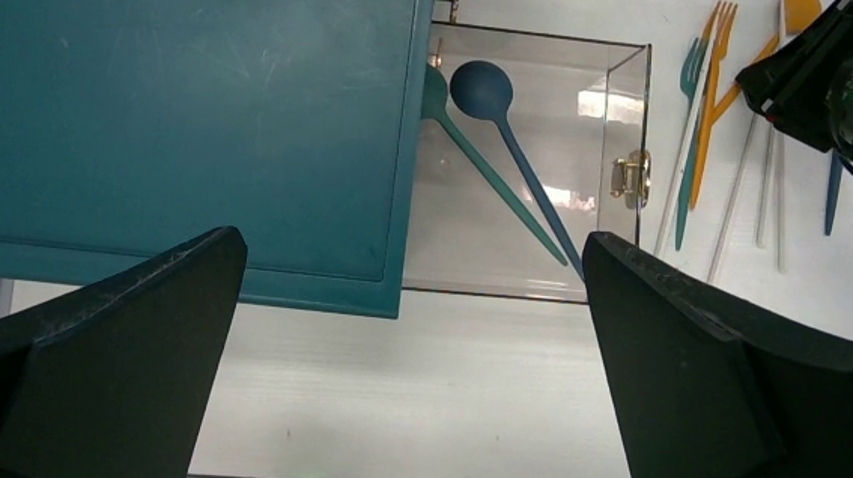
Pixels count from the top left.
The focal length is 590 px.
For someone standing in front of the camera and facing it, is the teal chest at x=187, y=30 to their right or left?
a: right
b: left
a: right
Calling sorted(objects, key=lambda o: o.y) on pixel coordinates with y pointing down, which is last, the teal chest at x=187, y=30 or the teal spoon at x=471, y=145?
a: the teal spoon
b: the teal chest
a: the teal spoon
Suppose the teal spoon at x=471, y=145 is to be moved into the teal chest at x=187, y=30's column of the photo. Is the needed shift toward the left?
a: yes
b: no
a: yes
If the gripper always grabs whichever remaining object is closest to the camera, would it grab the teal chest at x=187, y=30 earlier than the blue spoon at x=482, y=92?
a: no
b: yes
b: yes
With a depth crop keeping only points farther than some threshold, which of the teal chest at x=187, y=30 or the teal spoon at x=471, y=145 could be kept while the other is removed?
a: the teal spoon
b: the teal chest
a: the teal spoon
